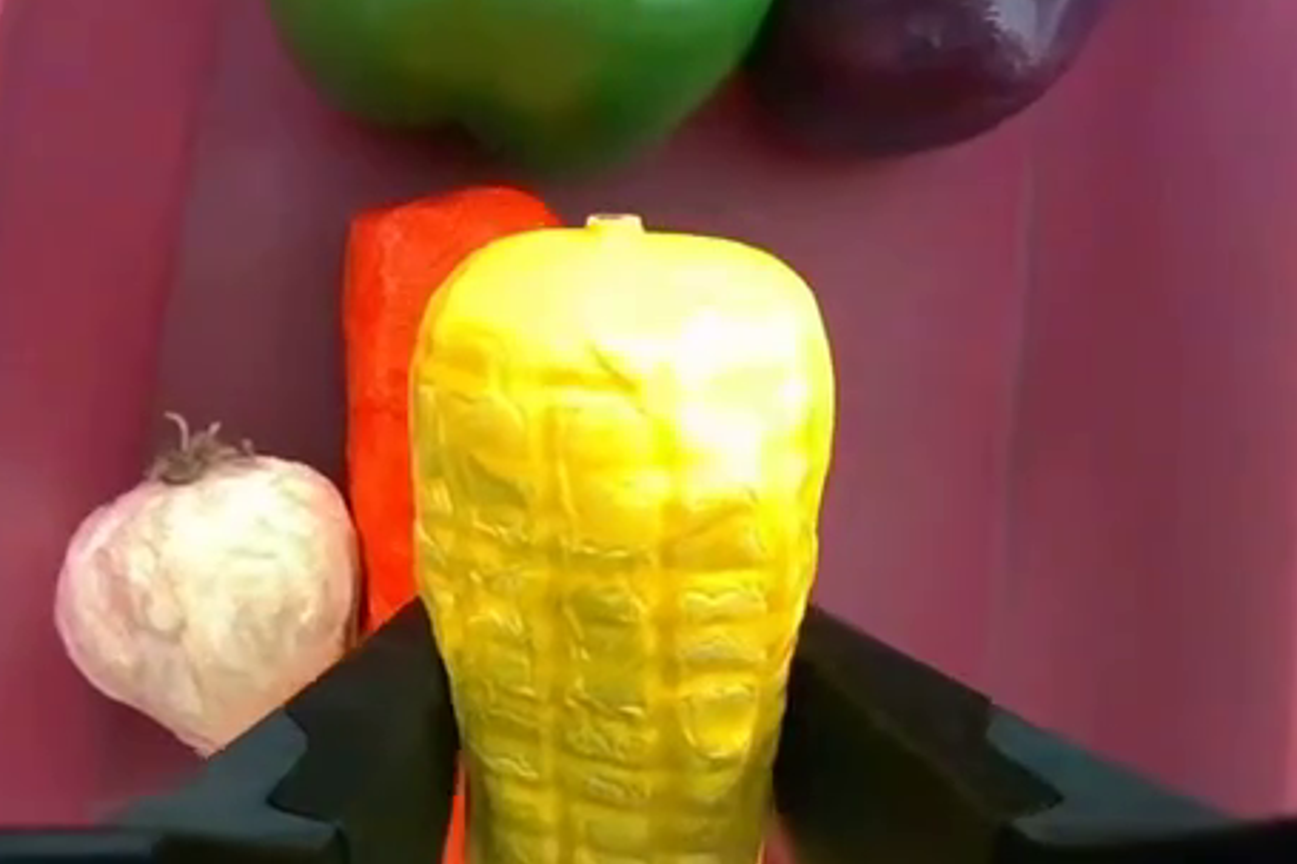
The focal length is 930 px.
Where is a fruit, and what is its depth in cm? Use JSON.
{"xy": [622, 383], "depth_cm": 7.3}
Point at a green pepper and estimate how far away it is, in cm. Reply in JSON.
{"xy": [565, 64], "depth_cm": 12.1}
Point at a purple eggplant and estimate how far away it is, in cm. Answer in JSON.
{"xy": [902, 58], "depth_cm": 14.1}
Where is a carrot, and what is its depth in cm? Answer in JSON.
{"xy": [420, 235], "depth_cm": 14.0}
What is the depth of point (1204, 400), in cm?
15.1
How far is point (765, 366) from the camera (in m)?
0.075
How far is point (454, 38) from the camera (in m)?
0.120
